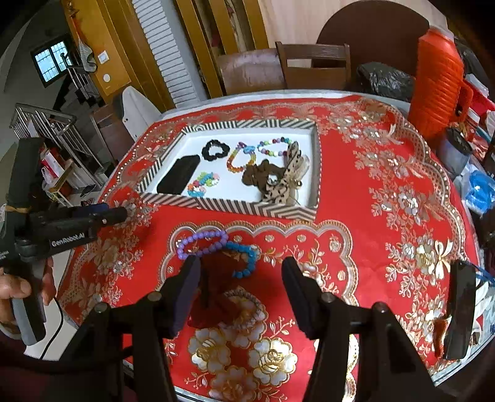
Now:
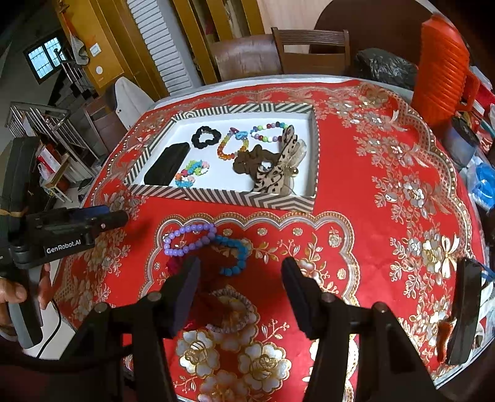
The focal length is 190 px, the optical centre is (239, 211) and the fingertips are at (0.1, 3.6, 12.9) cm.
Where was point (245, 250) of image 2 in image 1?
[254, 254]
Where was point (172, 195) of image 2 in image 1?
[184, 204]
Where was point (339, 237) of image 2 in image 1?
[339, 243]
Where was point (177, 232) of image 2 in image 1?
[190, 238]
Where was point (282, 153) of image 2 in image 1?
[288, 167]
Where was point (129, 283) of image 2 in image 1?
[142, 286]
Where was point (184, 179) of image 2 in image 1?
[196, 190]
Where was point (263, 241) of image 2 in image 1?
[270, 246]
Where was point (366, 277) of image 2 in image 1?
[363, 278]
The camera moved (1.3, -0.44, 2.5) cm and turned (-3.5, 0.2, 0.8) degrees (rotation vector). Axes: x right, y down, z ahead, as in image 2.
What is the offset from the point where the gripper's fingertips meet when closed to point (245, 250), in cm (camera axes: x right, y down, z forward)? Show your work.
Match in image 1: (254, 254)
Lens distortion: small
Without the rotation = (254, 254) rotated by (3.5, -0.2, -0.8) degrees = (254, 242)
Shift in x = 254 - 245 = 9 px, too small to triangulate
Estimated depth ~ 22.6 cm
Right of the camera = (x - centre x) * depth / focal length = (245 - 239) * 22.6 / 190 = 0.7 cm
Down from the camera = (y - centre y) * depth / focal length = (250 - 211) * 22.6 / 190 = 4.6 cm
From the fingertips = (right, down, depth) - fingertips = (0.7, 4.6, 22.6) - (0.1, 3.6, 12.9) = (0.6, 1.0, 9.7) cm
If I closed now, would that point be between the fingertips? no
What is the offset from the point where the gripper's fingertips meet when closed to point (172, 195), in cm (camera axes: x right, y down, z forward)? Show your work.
Match in image 1: (184, 204)
Lens distortion: too large to triangulate
Estimated depth ~ 29.0 cm
Right of the camera ~ -10.7 cm
Down from the camera ~ -2.6 cm
From the fingertips = (right, down, depth) - fingertips = (-10.7, -2.6, 29.0) - (0.1, 3.6, 12.9) = (-10.8, -6.2, 16.1) cm
If I closed now, would that point be between the fingertips? no
